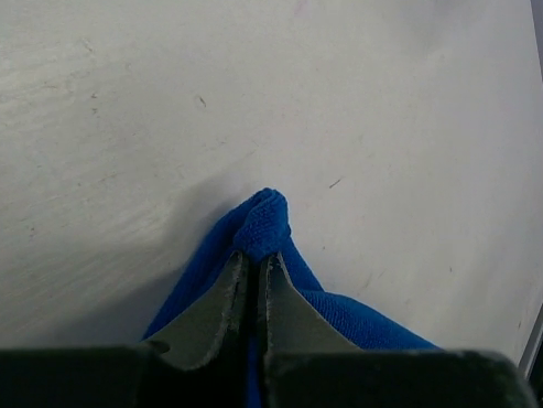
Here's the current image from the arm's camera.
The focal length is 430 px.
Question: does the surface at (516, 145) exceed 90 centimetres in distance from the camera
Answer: No.

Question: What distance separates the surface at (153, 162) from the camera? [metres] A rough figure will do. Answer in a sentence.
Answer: The surface at (153, 162) lies at roughly 0.14 metres from the camera.

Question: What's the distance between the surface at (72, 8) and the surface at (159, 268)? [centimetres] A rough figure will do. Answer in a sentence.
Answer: distance from the surface at (72, 8) to the surface at (159, 268) is roughly 8 centimetres

